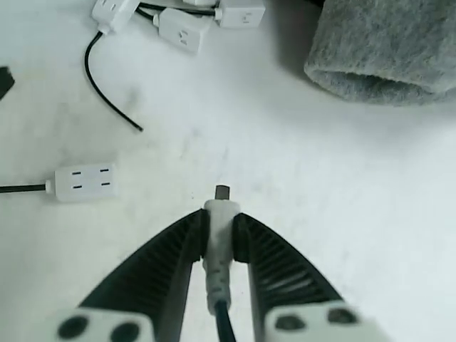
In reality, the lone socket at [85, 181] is 1 in wide.
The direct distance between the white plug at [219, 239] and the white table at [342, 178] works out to 10 in.
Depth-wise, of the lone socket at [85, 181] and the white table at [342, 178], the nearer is the lone socket.
